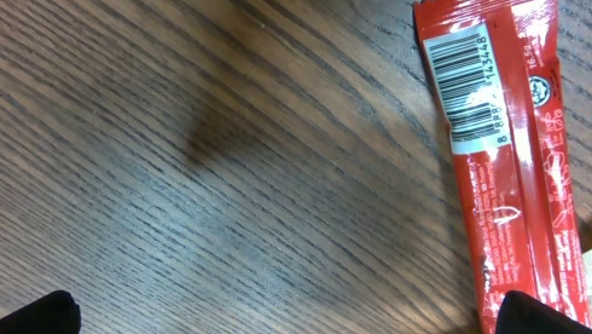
What's the depth of the spot at (377,162) in this frame? A rough figure will do.
0.12 m

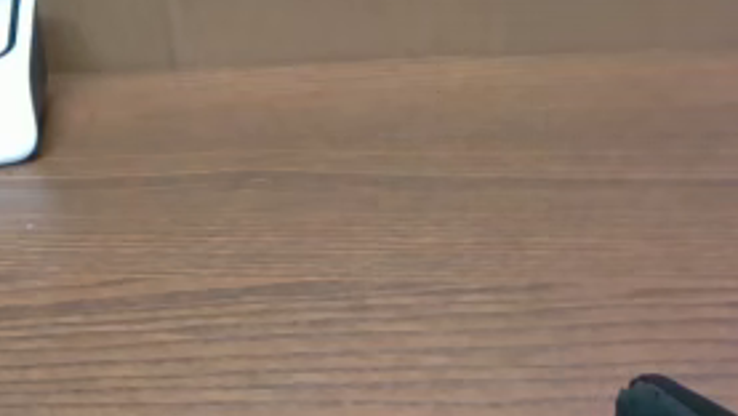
What's the depth of the spot at (107,249) in this frame? A rough figure will do.
0.44 m

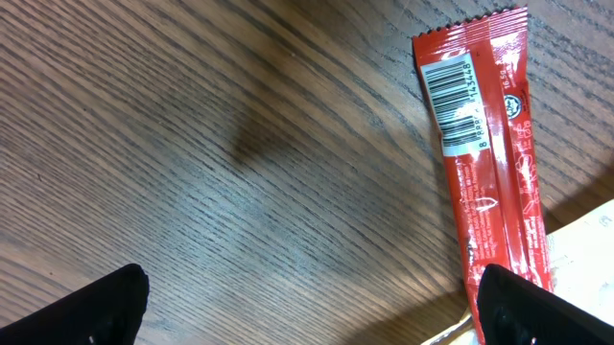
What's the depth of the spot at (180,151) in this frame? A rough figure will do.
0.13 m

